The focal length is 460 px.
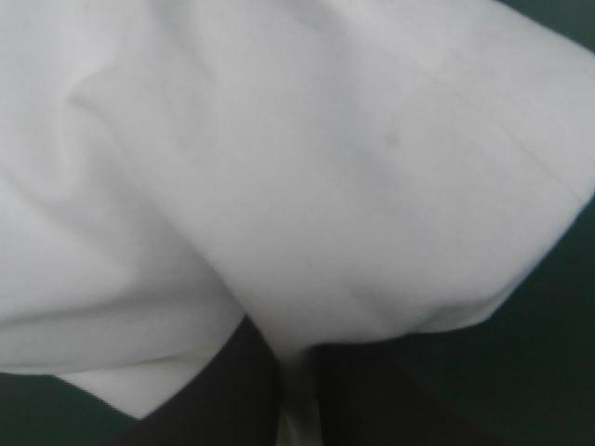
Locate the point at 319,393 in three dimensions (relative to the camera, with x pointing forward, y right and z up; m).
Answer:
(0.103, 0.005, -0.043)

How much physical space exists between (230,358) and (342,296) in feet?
0.087

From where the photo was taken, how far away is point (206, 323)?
11.8 centimetres

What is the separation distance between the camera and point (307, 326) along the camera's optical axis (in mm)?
99

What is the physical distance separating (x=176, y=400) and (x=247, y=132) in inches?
2.22

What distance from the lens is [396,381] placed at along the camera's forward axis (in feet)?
0.253

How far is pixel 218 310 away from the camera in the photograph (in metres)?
0.116

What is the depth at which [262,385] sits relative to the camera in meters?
0.077

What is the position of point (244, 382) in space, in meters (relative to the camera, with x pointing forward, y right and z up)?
(0.076, -0.009, -0.030)

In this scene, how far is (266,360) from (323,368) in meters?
0.018

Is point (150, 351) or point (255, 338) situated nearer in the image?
point (255, 338)

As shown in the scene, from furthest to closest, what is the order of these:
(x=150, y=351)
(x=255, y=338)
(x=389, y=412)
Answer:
(x=150, y=351)
(x=255, y=338)
(x=389, y=412)

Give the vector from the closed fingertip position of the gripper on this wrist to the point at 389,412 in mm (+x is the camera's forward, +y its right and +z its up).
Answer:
(-54, 12, 1)

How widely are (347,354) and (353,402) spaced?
0.016 m

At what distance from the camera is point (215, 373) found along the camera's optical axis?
0.258ft

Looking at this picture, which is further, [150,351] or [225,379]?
[150,351]

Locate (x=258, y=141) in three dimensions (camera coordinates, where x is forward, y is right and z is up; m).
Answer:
(0.102, -0.008, 0.013)

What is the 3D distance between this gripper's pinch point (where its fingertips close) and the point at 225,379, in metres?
0.047

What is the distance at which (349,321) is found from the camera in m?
0.095

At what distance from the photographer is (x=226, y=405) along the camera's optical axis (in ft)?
0.228

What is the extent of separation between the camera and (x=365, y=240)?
9.6 cm

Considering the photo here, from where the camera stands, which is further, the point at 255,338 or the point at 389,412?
the point at 255,338

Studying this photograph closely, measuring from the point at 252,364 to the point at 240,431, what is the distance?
20 millimetres

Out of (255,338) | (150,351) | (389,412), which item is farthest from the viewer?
(150,351)
